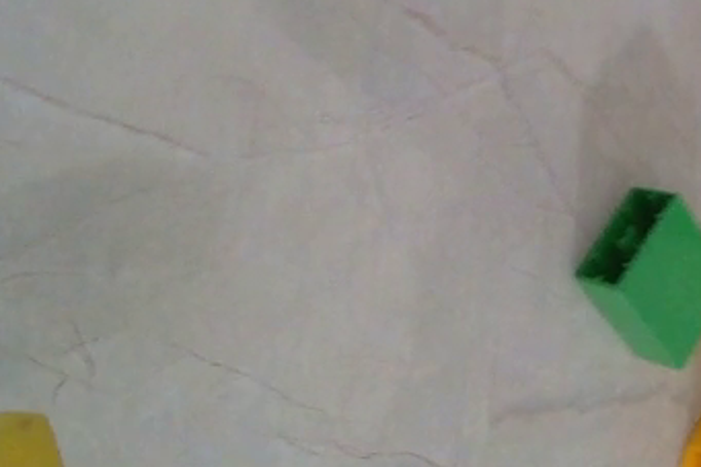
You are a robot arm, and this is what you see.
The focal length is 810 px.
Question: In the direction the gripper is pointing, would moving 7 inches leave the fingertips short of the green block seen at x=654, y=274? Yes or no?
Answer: No

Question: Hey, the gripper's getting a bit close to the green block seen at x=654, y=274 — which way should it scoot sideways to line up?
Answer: Right

